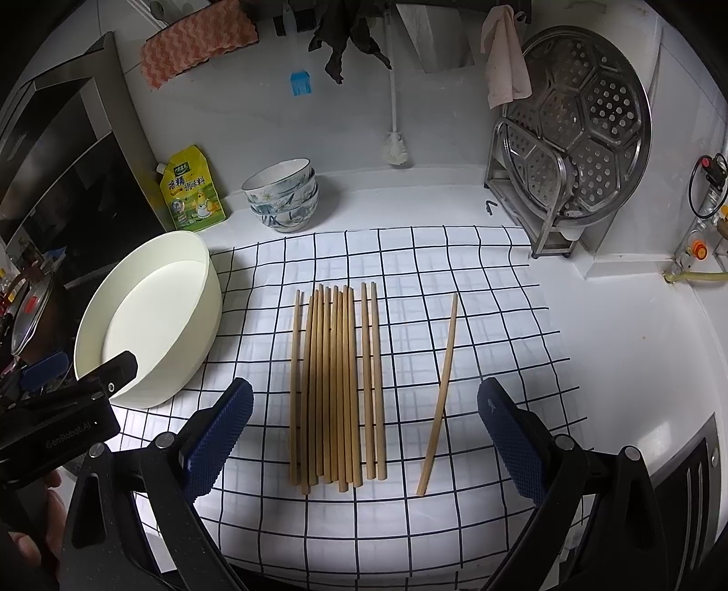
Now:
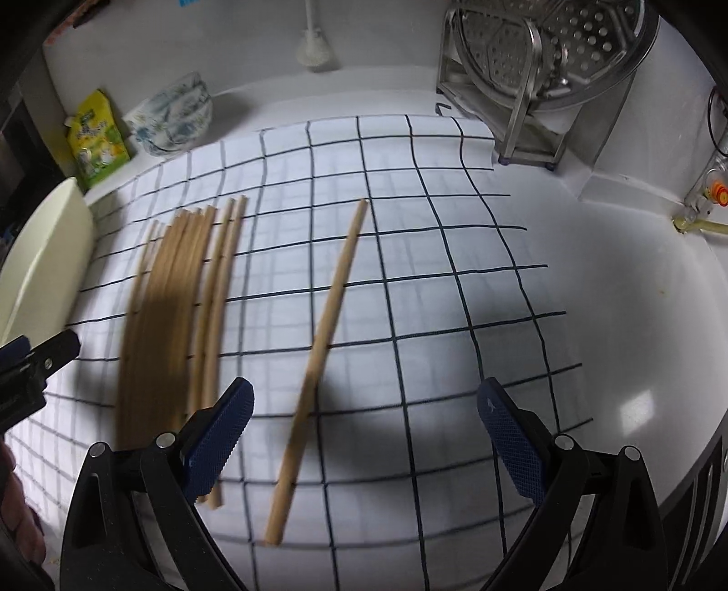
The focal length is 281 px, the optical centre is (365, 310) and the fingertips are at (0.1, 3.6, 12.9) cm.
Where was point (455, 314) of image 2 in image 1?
[511, 363]
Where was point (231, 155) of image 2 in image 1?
[352, 245]
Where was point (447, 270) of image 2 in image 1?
[505, 338]
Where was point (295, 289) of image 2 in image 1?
[424, 349]
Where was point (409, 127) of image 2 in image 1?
[478, 238]
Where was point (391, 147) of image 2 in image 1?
[466, 252]
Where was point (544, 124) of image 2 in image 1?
[563, 234]
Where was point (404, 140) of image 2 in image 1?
[474, 248]
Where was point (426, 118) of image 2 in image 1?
[487, 230]
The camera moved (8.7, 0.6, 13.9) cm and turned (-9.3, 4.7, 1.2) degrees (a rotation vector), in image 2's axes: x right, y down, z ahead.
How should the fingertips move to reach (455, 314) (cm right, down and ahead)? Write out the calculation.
Match in image 1: (511, 363)
Lens distortion: too large to triangulate
Depth by eye ≈ 16.6 cm
Right of the camera ≈ 5.5 cm
Down from the camera ≈ 0.2 cm
From the fingertips = (right, down, depth) - fingertips = (5.5, 0.2, 16.6) - (0.1, 3.6, 12.9) = (5.4, -3.4, 3.7) cm
Between the fingers? no
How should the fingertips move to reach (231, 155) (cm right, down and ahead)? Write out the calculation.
Match in image 1: (352, 245)
Lens distortion: too large to triangulate
Depth by eye ≈ 23.2 cm
Right of the camera ≈ -13.8 cm
Down from the camera ≈ -16.0 cm
From the fingertips = (right, down, depth) - fingertips = (-13.8, -16.0, 23.2) - (0.1, 3.6, 12.9) = (-13.9, -19.6, 10.3) cm
Between the fingers? no
